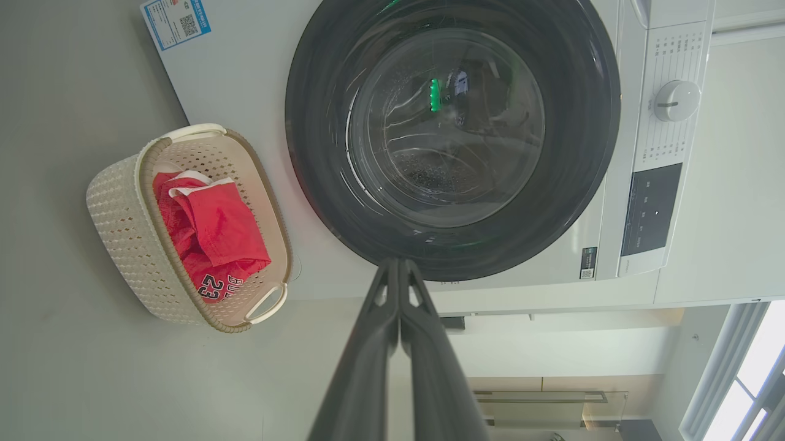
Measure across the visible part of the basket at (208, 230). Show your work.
True span ≈ 21.5 cm
Endpoints: (122, 273), (273, 198)
Span in the image = √((273 − 122)² + (273 − 198)²) = 169 px
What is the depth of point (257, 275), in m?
0.457
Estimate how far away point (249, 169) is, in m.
0.479
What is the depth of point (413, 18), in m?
0.379
